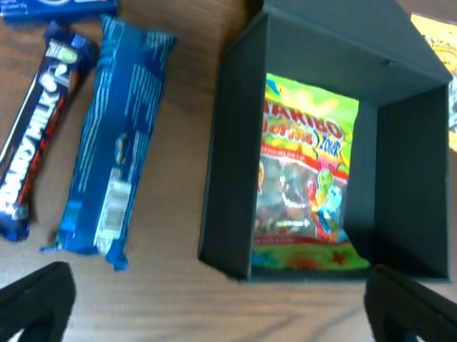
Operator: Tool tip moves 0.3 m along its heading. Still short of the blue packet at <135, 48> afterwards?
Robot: No
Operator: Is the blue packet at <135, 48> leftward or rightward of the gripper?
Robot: Left, no doubt.
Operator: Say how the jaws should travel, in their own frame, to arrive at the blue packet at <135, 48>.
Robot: It's 0.056 m left, 0.055 m up and 0.158 m forward.
